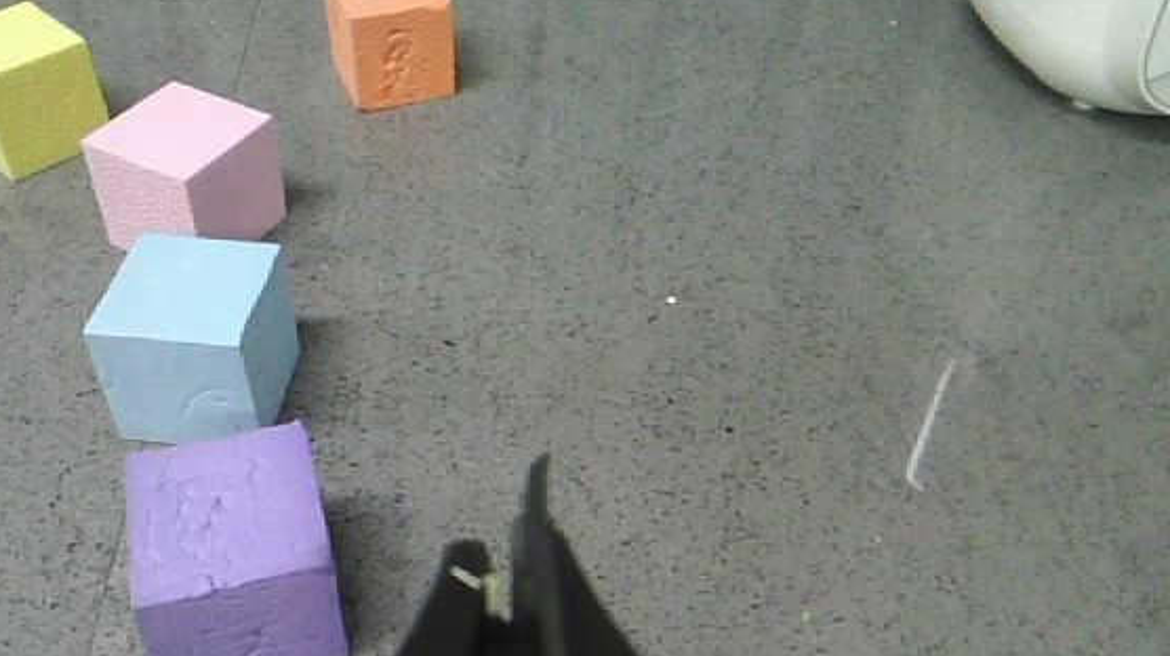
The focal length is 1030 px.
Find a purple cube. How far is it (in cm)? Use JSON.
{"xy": [236, 608], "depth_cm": 31.2}
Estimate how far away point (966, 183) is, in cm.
55.3
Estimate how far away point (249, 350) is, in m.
0.39
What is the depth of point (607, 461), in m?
0.41
